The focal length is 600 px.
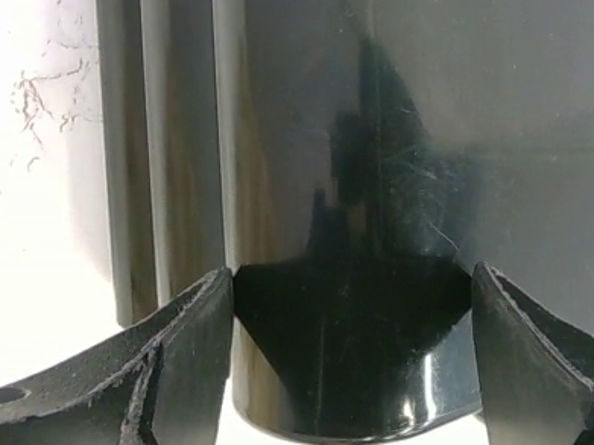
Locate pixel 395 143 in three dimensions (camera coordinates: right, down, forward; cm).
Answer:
(2.3, -1.9, 13.8)

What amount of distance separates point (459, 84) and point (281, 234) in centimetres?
5.9

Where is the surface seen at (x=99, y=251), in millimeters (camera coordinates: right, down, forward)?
(-89, 13, 281)

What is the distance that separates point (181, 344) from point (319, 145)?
0.186 feet

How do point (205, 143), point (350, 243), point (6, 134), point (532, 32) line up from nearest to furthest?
point (350, 243) → point (532, 32) → point (205, 143) → point (6, 134)

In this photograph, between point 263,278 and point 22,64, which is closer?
point 263,278

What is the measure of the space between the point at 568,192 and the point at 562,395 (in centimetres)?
11.5

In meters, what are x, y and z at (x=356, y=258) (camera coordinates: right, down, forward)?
(0.014, 0.008, 0.136)

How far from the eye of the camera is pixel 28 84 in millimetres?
261

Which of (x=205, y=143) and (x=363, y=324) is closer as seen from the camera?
(x=363, y=324)

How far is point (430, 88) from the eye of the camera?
14.2cm

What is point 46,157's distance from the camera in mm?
267

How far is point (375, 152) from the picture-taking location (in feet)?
0.45

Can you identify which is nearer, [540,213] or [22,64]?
[540,213]

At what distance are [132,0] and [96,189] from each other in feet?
0.28

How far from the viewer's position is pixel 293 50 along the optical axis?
0.14 metres

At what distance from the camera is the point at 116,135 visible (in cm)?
25.5

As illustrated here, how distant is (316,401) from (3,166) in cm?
18.7

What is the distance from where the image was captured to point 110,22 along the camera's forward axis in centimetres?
24.7

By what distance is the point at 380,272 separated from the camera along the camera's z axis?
0.14m

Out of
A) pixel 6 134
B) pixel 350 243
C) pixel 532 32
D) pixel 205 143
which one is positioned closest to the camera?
pixel 350 243

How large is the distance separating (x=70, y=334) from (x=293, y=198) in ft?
0.59

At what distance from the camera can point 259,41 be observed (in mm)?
138
